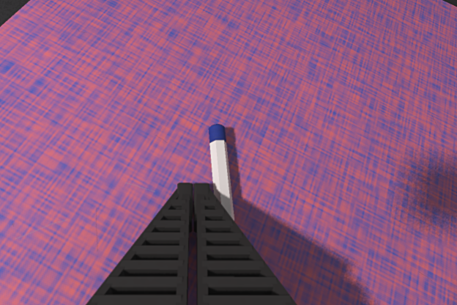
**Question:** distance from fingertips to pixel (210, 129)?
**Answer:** Approximately 3.4 centimeters

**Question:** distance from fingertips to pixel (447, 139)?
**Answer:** Approximately 17.4 centimeters

